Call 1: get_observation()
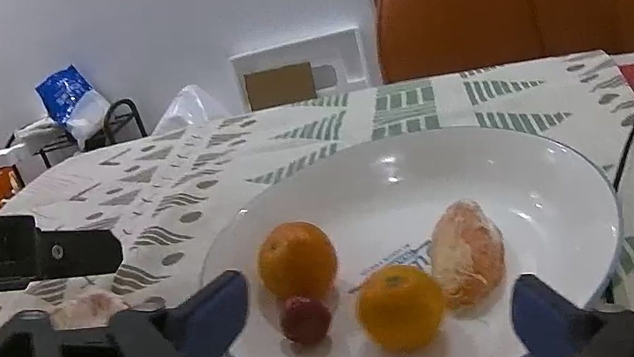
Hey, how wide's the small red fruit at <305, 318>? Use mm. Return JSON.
{"value_mm": 23}
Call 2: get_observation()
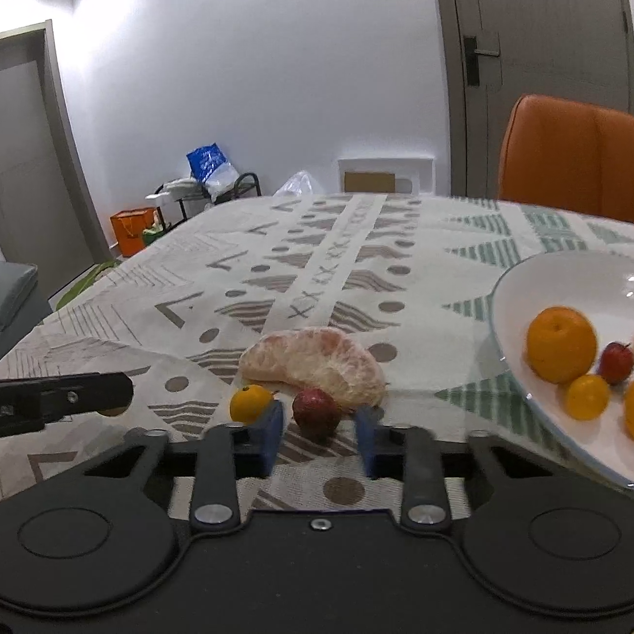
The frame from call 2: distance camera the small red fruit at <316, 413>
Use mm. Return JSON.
{"value_mm": 169}
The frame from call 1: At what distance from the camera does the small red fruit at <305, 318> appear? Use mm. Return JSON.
{"value_mm": 231}
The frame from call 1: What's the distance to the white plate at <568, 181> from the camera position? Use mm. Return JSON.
{"value_mm": 265}
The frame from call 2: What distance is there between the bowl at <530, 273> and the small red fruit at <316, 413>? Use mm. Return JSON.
{"value_mm": 166}
